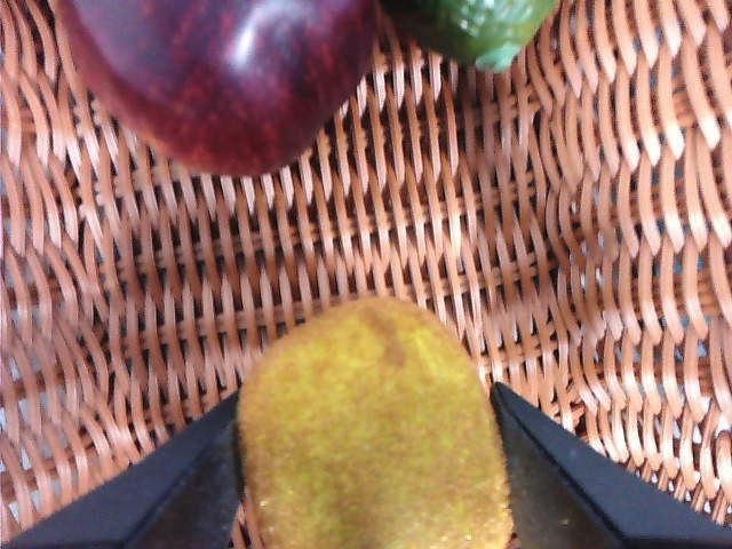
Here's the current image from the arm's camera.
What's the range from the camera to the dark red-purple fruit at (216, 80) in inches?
Estimated at 3.7 inches.
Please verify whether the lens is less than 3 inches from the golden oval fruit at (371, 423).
no
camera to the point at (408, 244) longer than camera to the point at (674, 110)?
yes
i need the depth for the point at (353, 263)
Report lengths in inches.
I'd estimate 5.9 inches.
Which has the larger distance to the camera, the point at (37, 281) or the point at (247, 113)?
The farther one is the point at (37, 281).
